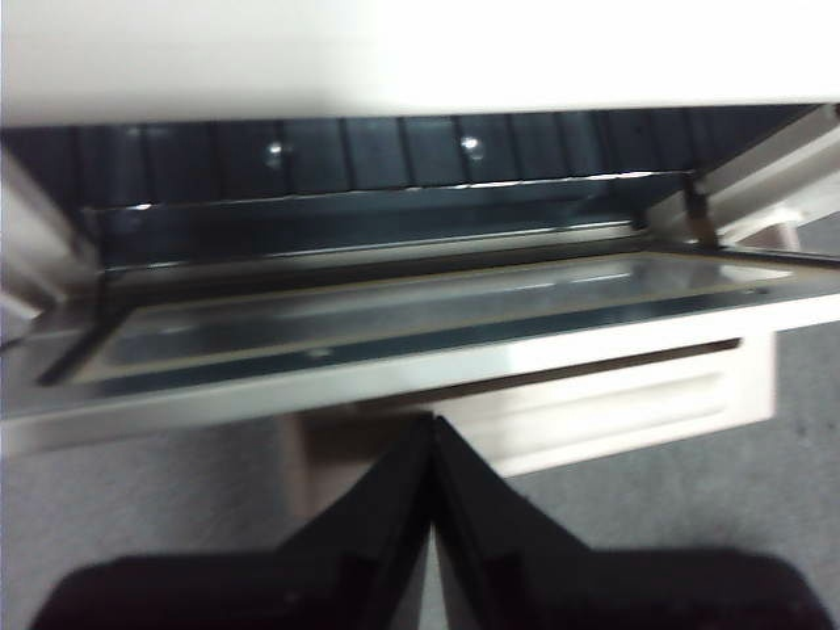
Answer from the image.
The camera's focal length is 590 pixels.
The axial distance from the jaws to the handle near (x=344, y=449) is 0.040 m.
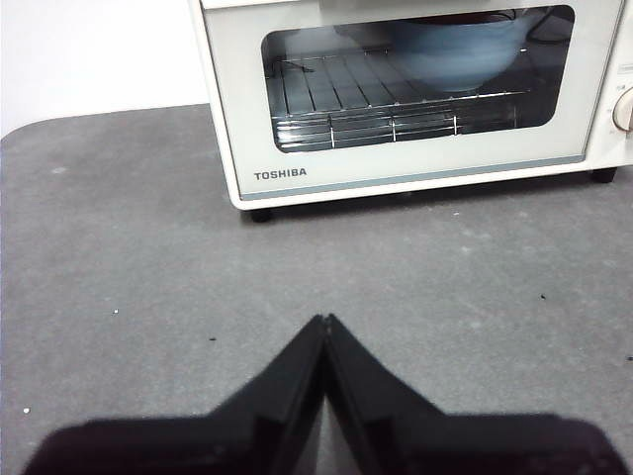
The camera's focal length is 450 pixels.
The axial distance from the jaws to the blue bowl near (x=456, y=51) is 0.241 m.
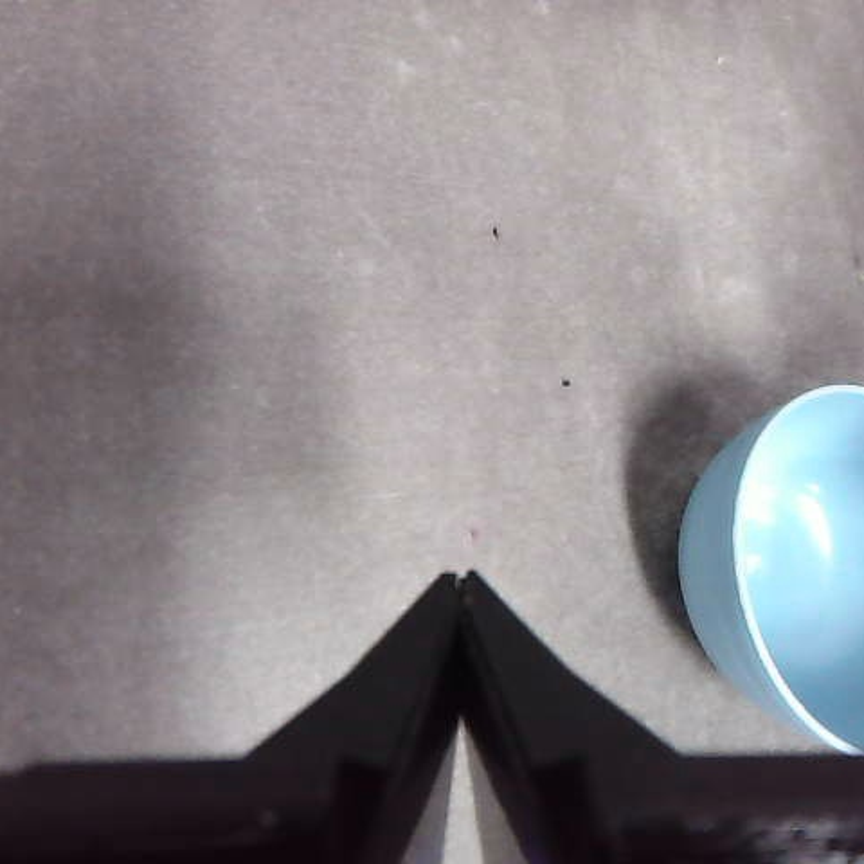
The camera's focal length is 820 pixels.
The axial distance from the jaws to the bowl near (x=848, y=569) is 0.173 m.
